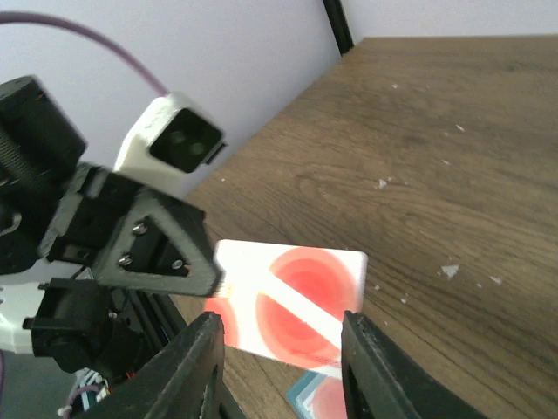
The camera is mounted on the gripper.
- the desk seen at x=436, y=131 z-depth: 50 centimetres
- the point at x=196, y=333 vs the card holder seen at x=318, y=401 nearer: the point at x=196, y=333
- depth to the point at x=117, y=367: 43 centimetres
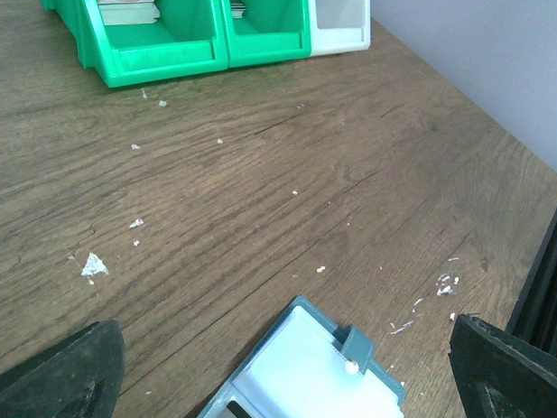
- the black frame rail seen at x=543, y=290 z-depth: 38 centimetres
- the point at x=380, y=140 vs the point at x=449, y=67 nearer: the point at x=380, y=140
- depth to the point at x=125, y=175: 28 centimetres
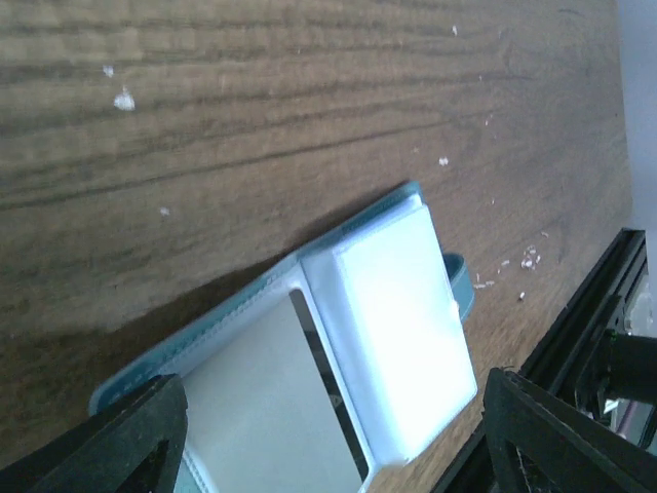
- the card holder seen at x=395, y=329 z-depth: 16 centimetres
- the worktop seen at x=257, y=123 vs the point at x=501, y=349 nearer: the worktop seen at x=257, y=123
- depth to the point at x=602, y=231: 44 centimetres
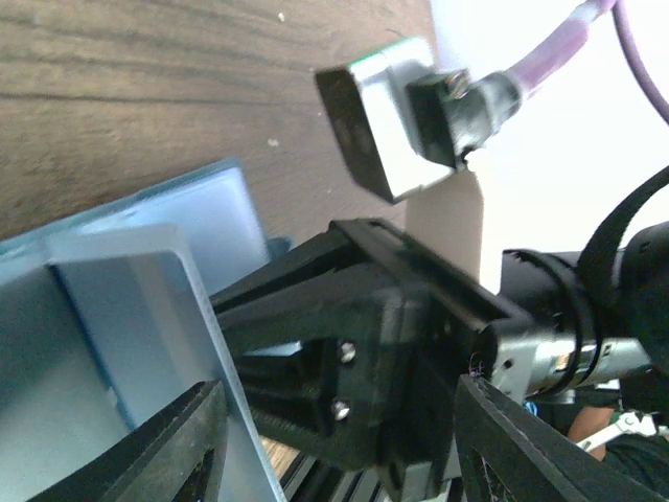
- the point at x=97, y=85 z-depth: 13 centimetres
- the point at x=318, y=172 vs the point at x=221, y=266 nearer: the point at x=221, y=266
- depth to the point at x=232, y=78: 19 centimetres
